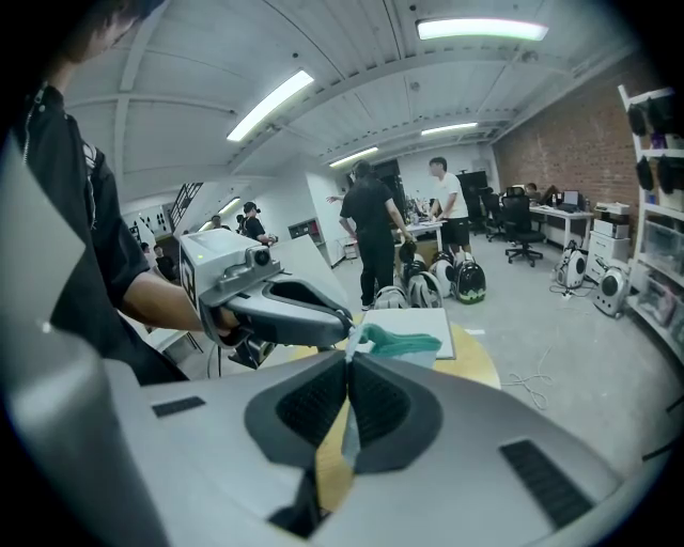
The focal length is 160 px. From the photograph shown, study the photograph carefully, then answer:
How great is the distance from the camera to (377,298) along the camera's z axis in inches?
58.11

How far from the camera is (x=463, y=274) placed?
144.3 centimetres

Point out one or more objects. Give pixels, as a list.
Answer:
- pouch film (345,454)

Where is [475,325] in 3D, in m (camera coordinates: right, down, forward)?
(1.145, 0.488, 1.201)

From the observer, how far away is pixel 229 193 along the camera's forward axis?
3744 millimetres

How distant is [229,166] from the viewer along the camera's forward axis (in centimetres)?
242.6

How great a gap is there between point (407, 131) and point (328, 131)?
5.770 ft

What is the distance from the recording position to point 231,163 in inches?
94.15

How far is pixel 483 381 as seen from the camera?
0.800 ft

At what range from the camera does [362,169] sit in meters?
1.424

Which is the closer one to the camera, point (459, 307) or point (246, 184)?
point (459, 307)

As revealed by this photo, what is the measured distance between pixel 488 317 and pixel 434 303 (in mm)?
556

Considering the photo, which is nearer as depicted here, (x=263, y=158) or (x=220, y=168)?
(x=220, y=168)

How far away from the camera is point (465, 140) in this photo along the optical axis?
10.249 ft

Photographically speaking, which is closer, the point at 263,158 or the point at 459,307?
the point at 459,307

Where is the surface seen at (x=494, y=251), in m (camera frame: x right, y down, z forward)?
(2.724, -0.374, 2.398)

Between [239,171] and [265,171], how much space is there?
78.1 centimetres

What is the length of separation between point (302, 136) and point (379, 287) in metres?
3.121
